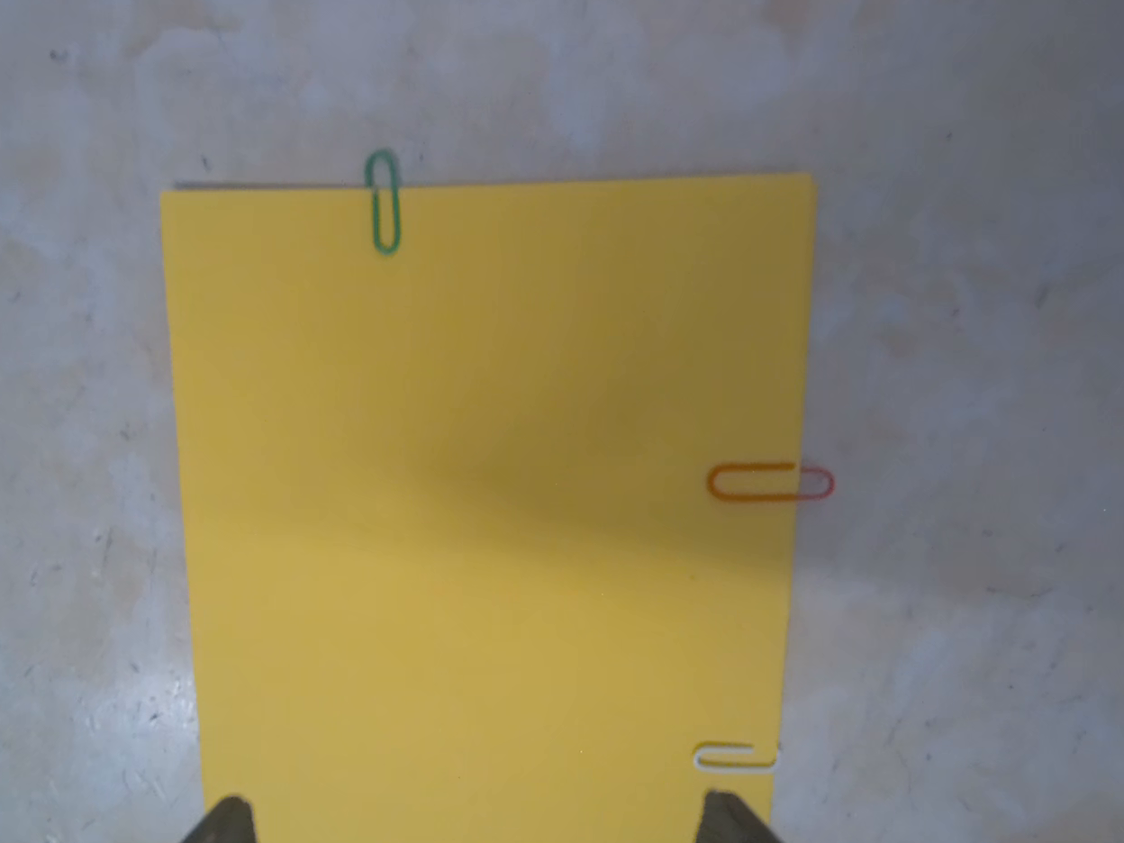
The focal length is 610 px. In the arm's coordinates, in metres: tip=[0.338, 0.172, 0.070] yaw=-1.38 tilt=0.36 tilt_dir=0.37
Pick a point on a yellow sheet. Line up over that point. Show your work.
Yellow sheet: pixel (488, 607)
Where the gripper would land: (500, 656)
Error right in the picture ≈ -0.003 m
Error up in the picture ≈ 0.011 m
Picture right, in the arm's axes = (cos(yaw), sin(yaw)) = (cos(-1.38), sin(-1.38)) = (0.190, -0.982)
Picture up, in the arm's axes = (-sin(yaw), cos(yaw)) = (0.982, 0.190)
Move = error right × picture right + error up × picture up = -0.003 × (0.190, -0.982) + 0.011 × (0.982, 0.190) = (0.010, 0.005) m
Target = tip + move = (0.338, 0.172) + (0.010, 0.005) = (0.348, 0.177) m
Distance to move = √(0.010² + 0.005²) = 0.011 m
Lined up already (within 0.02 m)? 0.011 < 0.02, so yes
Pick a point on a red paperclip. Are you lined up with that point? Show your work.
Red paperclip: pixel (729, 468)
Where the gripper would land: (500, 656)
Error right in the picture ≈ 0.053 m
Error up in the picture ≈ 0.044 m
Picture right, in the arm's axes = (cos(yaw), sin(yaw)) = (cos(-1.38), sin(-1.38)) = (0.190, -0.982)
Picture up, in the arm's axes = (-sin(yaw), cos(yaw)) = (0.982, 0.190)
Move = error right × picture right + error up × picture up = 0.053 × (0.190, -0.982) + 0.044 × (0.982, 0.190) = (0.053, -0.044) m
Target = tip + move = (0.338, 0.172) + (0.053, -0.044) = (0.391, 0.128) m
Distance to move = √(0.053² + (-0.044)²) = 0.069 m
Lined up (within 0.02 m)? 0.069 ≥ 0.02, so no
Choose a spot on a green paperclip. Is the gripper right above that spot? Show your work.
Green paperclip: pixel (380, 153)
Where the gripper would land: (500, 656)
Error right in the picture ≈ -0.028 m
Error up in the picture ≈ 0.110 m
Picture right, in the arm's axes = (cos(yaw), sin(yaw)) = (cos(-1.38), sin(-1.38)) = (0.190, -0.982)
Picture up, in the arm's axes = (-sin(yaw), cos(yaw)) = (0.982, 0.190)
Move = error right × picture right + error up × picture up = -0.028 × (0.190, -0.982) + 0.110 × (0.982, 0.190) = (0.103, 0.048) m
Target = tip + move = (0.338, 0.172) + (0.103, 0.048) = (0.441, 0.220) m
Distance to move = √(0.103² + 0.048²) = 0.114 m
Lined up (within 0.02 m)? 0.114 ≥ 0.02, so no
